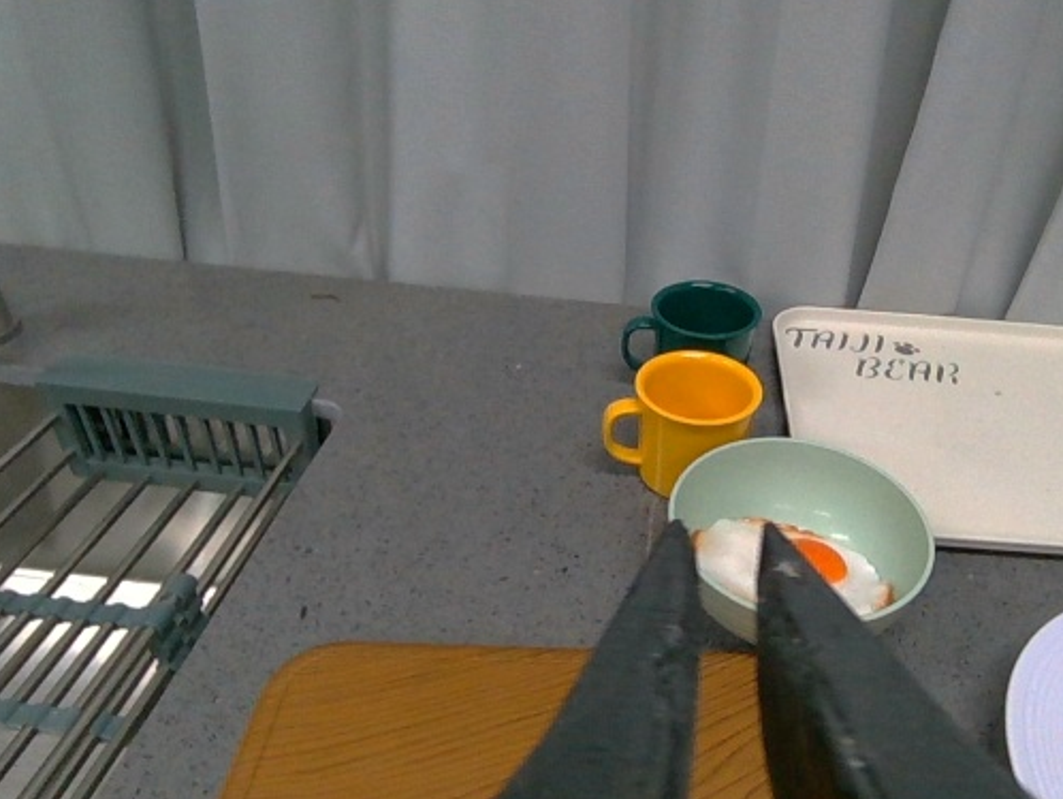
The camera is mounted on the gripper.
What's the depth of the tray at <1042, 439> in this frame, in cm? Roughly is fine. 60 cm
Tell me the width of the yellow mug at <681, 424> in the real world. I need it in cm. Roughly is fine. 9 cm
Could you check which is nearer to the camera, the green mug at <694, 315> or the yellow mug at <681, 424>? The yellow mug
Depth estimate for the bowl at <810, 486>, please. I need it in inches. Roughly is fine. 19 in
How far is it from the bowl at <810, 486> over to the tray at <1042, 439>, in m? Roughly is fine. 0.22 m
